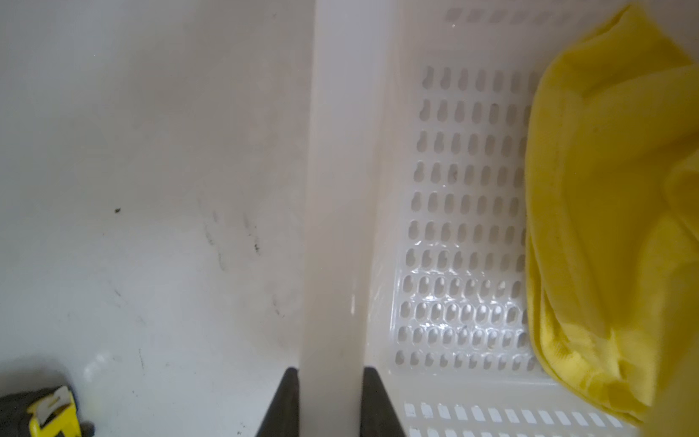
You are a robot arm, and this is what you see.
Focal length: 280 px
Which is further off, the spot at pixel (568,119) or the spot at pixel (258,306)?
spot at pixel (258,306)
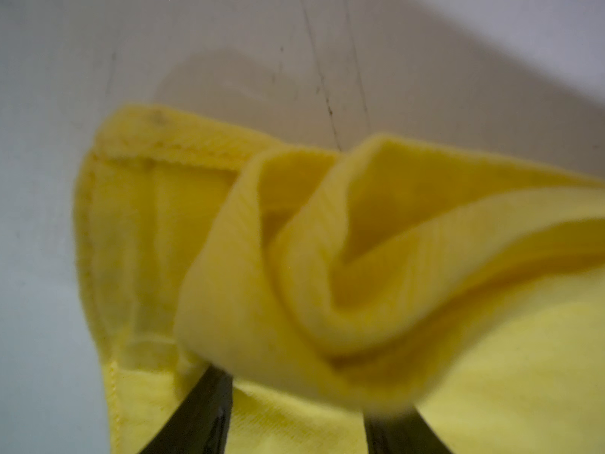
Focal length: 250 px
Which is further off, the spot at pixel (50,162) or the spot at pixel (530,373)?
spot at pixel (530,373)
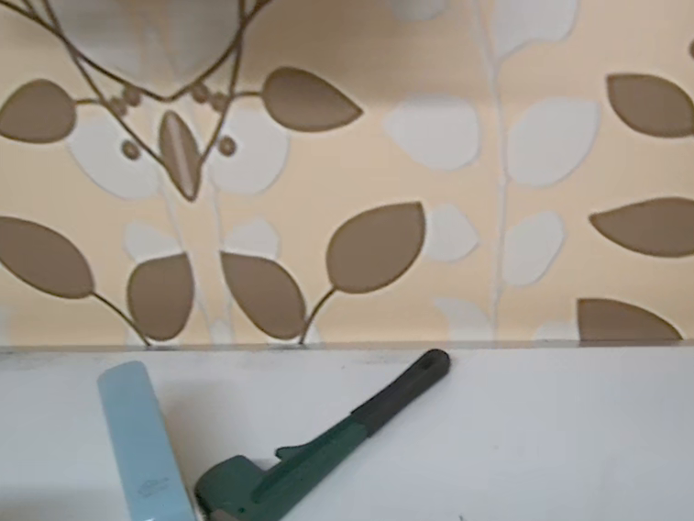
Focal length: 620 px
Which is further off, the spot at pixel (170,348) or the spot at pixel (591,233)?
spot at pixel (170,348)
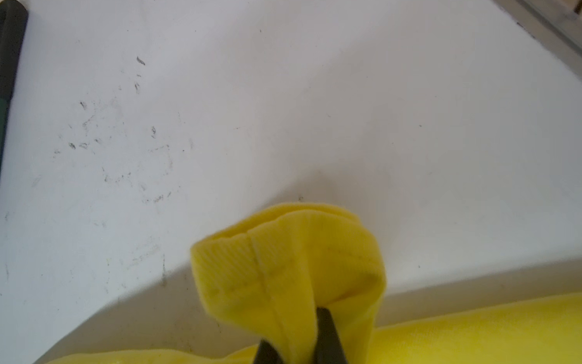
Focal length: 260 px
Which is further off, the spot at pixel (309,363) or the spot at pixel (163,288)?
spot at pixel (163,288)
